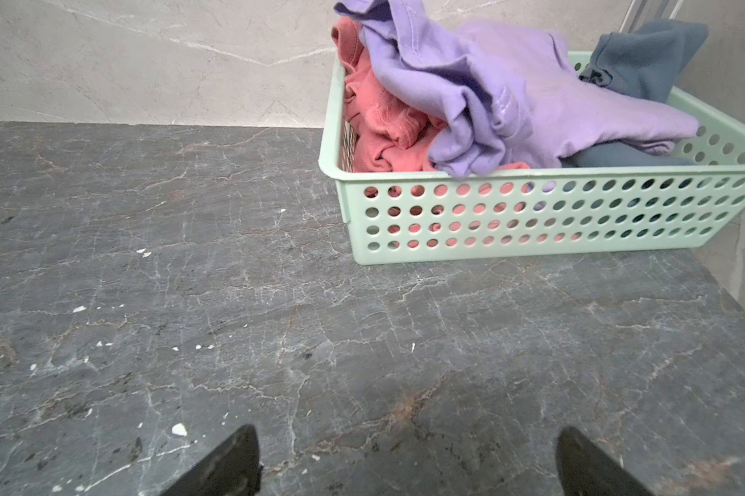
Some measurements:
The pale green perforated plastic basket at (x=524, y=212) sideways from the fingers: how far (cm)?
Right by 8.4 cm.

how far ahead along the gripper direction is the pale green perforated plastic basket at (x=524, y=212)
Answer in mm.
Approx. 144 mm.

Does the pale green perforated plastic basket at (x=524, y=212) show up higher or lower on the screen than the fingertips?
Higher.

